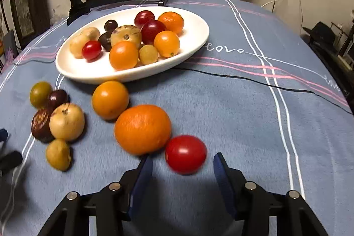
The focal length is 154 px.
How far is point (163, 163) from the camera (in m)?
0.122
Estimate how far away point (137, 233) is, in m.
0.087
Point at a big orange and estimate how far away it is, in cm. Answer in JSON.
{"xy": [143, 129], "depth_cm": 10.0}
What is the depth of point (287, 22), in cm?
81.8
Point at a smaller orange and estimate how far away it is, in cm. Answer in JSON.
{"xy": [110, 100], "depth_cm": 12.5}
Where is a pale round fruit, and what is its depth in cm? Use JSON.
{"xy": [67, 121], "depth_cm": 11.2}
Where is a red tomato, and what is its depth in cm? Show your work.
Location: (186, 154)
Edge pixels: (165, 154), (207, 154)
Span in pixels = 207 - 165 = 42 px
Actual span: about 3.1 cm
Depth = focal length * actual span / span in pixels = 154 * 3.1 / 42 = 11.4 cm
